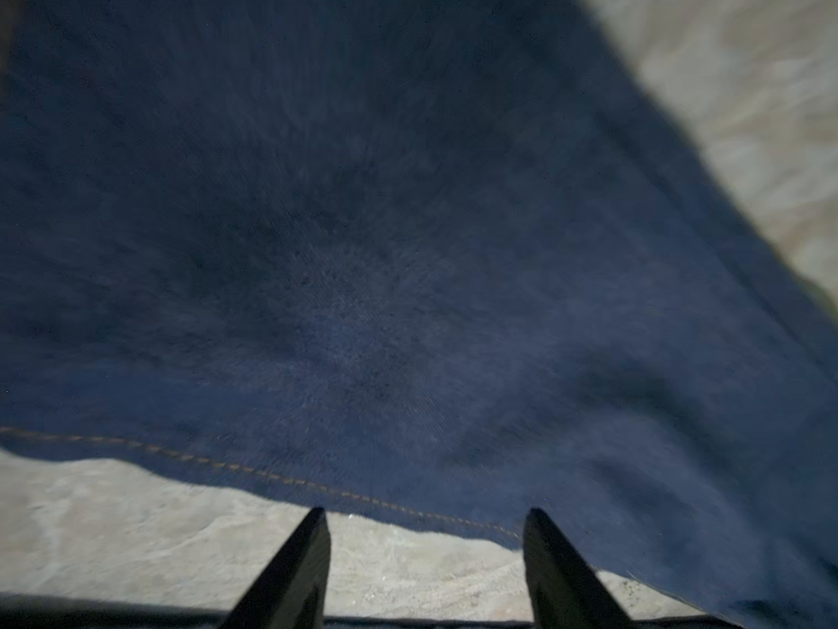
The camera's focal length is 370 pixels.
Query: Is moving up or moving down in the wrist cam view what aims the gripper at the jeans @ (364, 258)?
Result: up
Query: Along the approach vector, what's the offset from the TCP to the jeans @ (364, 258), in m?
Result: about 0.031 m
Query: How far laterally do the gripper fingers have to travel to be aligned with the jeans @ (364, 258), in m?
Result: left: 0.015 m
